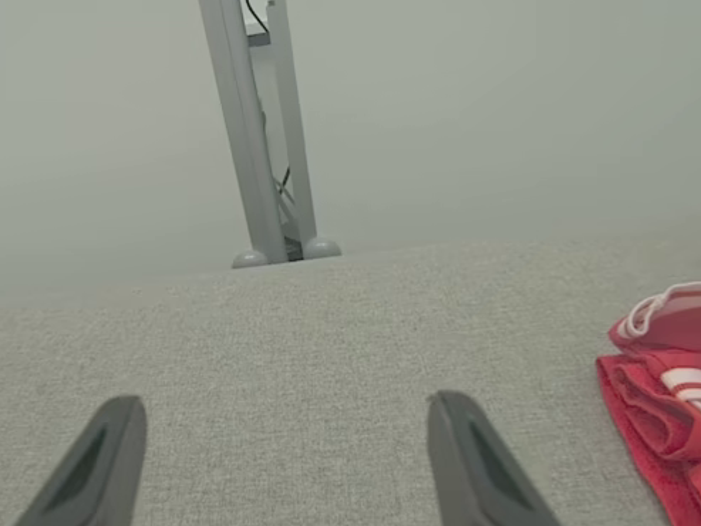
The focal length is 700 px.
Which is nearer to the camera, would you say: the surface at (77,381) or the surface at (241,83)? the surface at (77,381)
Find the distance between the surface at (499,519) and the camera. about 0.080 m
The surface at (88,113) — depth? about 0.665 m
Tell me the distance from the viewpoint to the surface at (556,186). about 0.731 m
From the camera, how far is the surface at (130,314)? about 0.395 m
